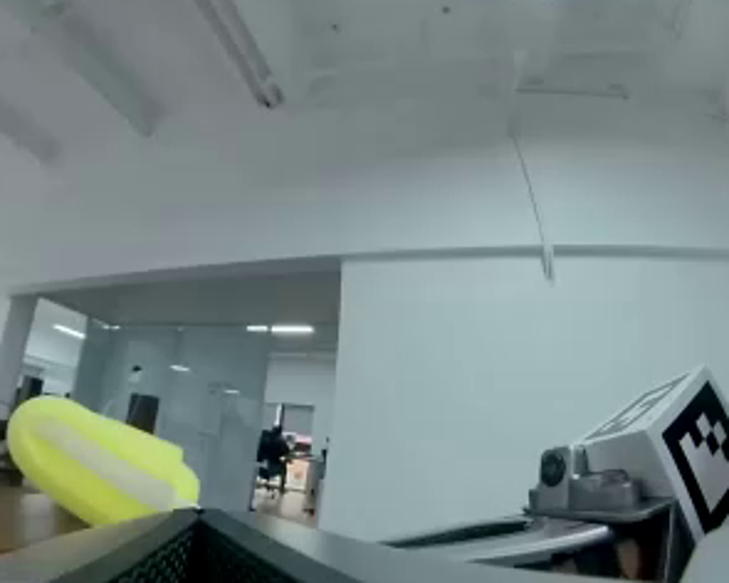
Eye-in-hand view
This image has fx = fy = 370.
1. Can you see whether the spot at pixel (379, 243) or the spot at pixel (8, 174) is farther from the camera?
Looks like the spot at pixel (8, 174).
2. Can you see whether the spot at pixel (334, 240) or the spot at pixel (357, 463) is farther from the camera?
Looks like the spot at pixel (334, 240).
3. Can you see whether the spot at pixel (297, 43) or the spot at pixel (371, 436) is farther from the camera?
Looks like the spot at pixel (297, 43).
